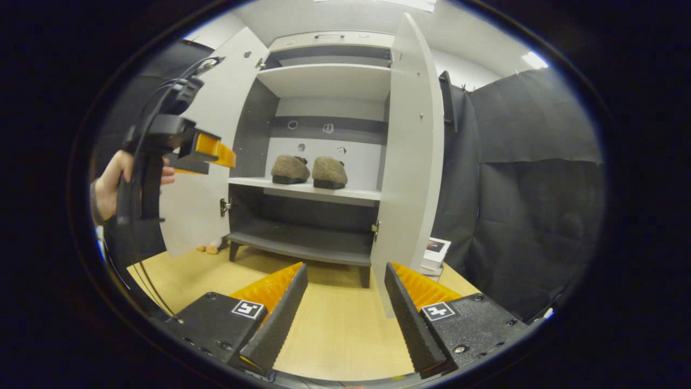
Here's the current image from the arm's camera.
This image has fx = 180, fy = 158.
The depth at the point at 366,133 is 65.7 cm.
Of the point at 246,303 and the point at 280,286, the one sitting further away is the point at 280,286.
Relative to the camera, the point at 346,258 sits at a depth of 41.8 cm.
Relative to the camera, the point at 214,206 sits at a depth of 38.0 cm.
